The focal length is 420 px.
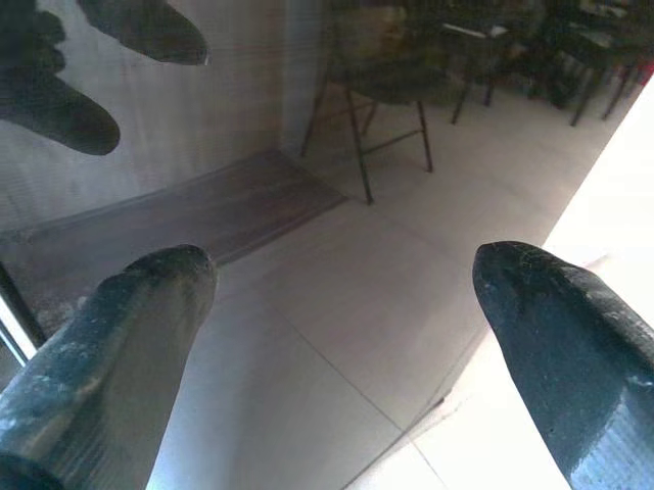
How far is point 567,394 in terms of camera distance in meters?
0.068

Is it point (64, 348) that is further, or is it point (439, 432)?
point (439, 432)

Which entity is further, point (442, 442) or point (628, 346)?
point (442, 442)

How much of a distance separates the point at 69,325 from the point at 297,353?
2.687 ft

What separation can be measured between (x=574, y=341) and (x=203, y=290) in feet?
0.234

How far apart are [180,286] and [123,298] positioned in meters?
0.014

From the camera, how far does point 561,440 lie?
0.229 ft

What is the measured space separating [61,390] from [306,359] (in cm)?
82.5

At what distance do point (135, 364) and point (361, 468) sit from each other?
107.1 cm

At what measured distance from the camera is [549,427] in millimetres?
73

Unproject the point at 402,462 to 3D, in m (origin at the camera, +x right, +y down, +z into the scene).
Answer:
(0.169, 0.496, 0.917)

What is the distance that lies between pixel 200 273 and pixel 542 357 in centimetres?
6.8

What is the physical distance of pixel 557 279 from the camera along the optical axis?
0.239 ft

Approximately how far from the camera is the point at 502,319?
8.7cm

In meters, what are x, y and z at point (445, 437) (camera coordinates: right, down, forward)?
(0.275, 0.456, 0.953)

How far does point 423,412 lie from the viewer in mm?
1048

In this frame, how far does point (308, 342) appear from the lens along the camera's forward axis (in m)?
0.852

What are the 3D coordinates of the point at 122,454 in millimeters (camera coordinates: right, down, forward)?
(-30, 31, 60)

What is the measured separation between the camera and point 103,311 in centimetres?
6.3

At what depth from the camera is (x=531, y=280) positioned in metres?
0.078
